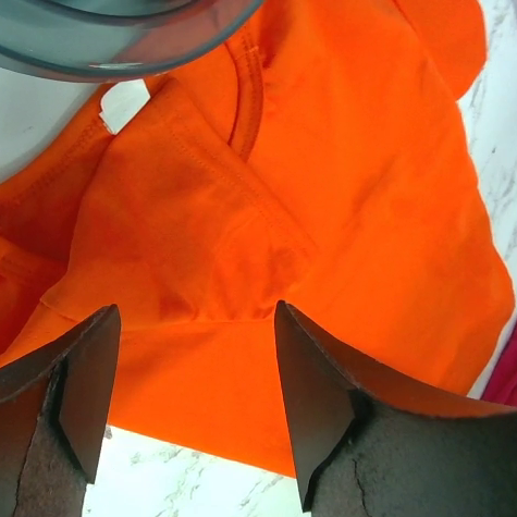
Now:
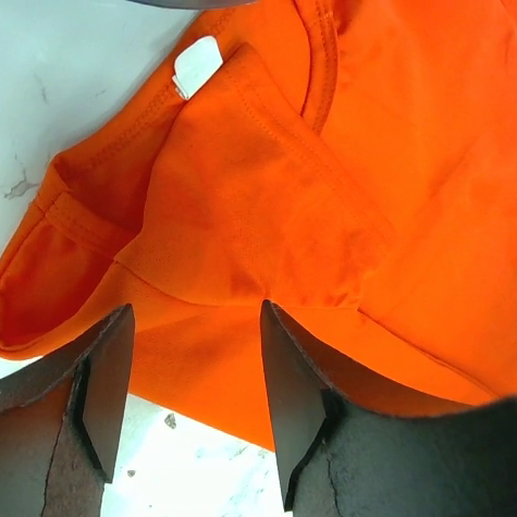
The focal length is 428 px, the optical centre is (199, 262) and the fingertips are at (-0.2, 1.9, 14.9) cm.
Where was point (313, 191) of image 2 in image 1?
[241, 214]
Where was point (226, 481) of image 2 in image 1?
[162, 482]
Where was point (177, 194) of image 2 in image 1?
[107, 224]
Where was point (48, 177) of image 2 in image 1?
out of view
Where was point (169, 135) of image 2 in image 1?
[97, 169]
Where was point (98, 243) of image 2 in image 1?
[27, 276]
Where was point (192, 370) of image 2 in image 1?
[125, 387]
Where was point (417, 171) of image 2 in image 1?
[340, 190]
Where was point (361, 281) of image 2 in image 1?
[287, 294]
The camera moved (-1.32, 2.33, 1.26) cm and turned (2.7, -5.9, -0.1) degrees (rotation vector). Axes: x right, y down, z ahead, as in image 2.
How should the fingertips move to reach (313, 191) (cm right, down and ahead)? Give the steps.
In image 1: (241, 214)
Lens distortion: small
Corrected for the turn = (241, 214) rotated by (-2.7, 5.9, 0.1) degrees = (286, 234)
Disparity in y = 234 - 191 = 43 px
Pixels from centre = 234 - 262 = -28 px
Depth = (focal length × move down - pixels from centre × move ahead) / disparity = (428 × 2.33 - (-28) × 1.26) / 43 = (997.24 - (-35.28)) / 43 = 1032.52 / 43 = 24.0 cm
Right of the camera = (x - centre x) × depth / focal length = (313 - 199) × 24.0 / 428 = 6.4 cm
Down from the camera = (y - centre y) × depth / focal length = (191 - 262) × 24.0 / 428 = -4.0 cm
Offset = (right, down, depth) - fingertips = (6.4, -4.0, 24.0) - (-0.2, 1.9, 14.9) = (6.6, -5.9, 9.1) cm
Between the fingers? no
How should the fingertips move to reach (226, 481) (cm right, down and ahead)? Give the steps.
In image 1: (162, 482)
Lens distortion: small
Corrected for the turn = (162, 482) rotated by (-2.7, 5.9, 0.1) degrees = (205, 507)
Disparity in y = 507 - 481 = 26 px
Pixels from centre = 507 - 262 = 245 px
Depth = (focal length × move down - pixels from centre × move ahead) / disparity = (428 × 2.33 - 245 × 1.26) / 26 = (997.24 - 308.7) / 26 = 688.54 / 26 = 26.5 cm
Right of the camera = (x - centre x) × depth / focal length = (226 - 199) × 26.5 / 428 = 1.7 cm
Down from the camera = (y - centre y) × depth / focal length = (481 - 262) × 26.5 / 428 = 13.6 cm
Offset = (right, down, depth) - fingertips = (1.7, 13.6, 26.5) - (-0.2, 1.9, 14.9) = (1.9, 11.7, 11.6) cm
Between the fingers? no
